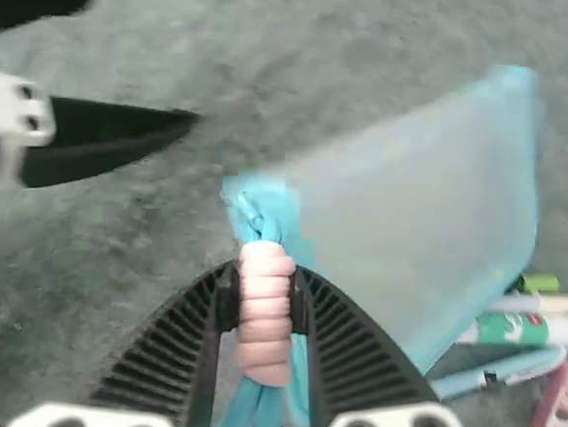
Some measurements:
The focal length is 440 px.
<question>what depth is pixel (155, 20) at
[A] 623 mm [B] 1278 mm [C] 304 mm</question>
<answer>[C]</answer>
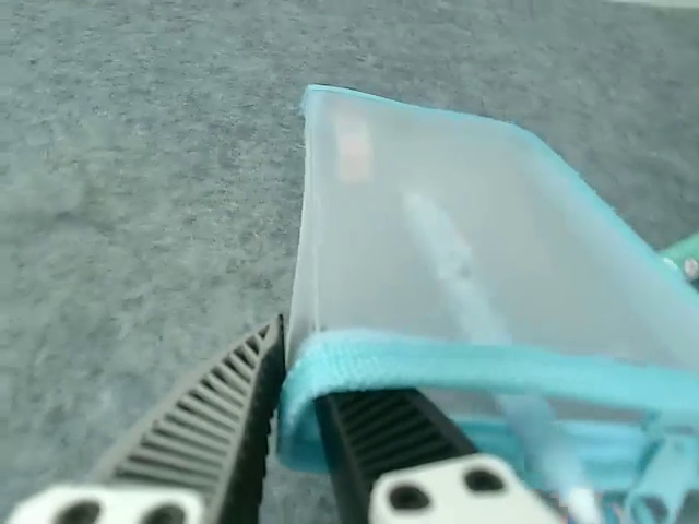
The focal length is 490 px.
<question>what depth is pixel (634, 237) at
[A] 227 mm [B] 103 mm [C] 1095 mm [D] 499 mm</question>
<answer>[A]</answer>
